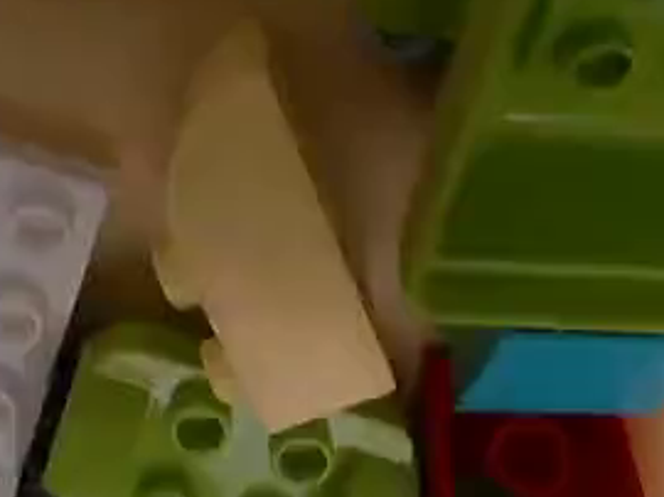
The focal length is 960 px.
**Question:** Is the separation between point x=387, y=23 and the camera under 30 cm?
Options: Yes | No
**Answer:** Yes

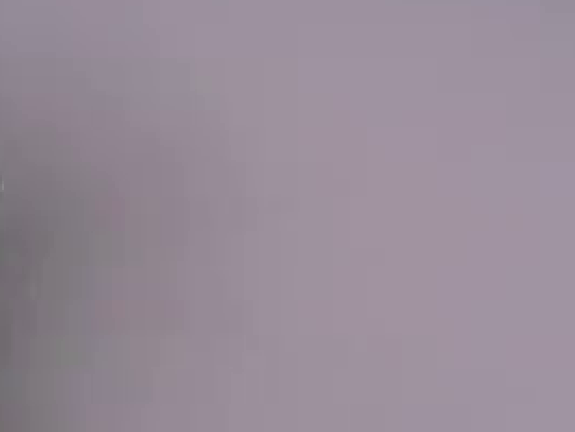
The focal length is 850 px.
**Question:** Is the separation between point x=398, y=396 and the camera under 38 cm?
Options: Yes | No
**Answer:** Yes

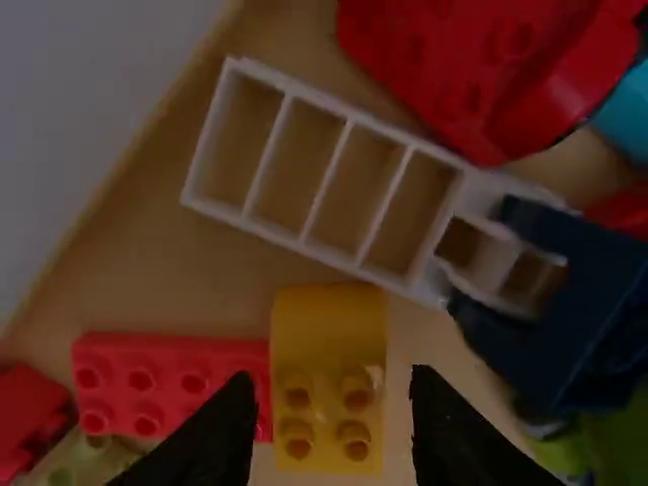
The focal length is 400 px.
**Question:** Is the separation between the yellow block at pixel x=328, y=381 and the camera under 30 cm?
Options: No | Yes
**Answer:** Yes

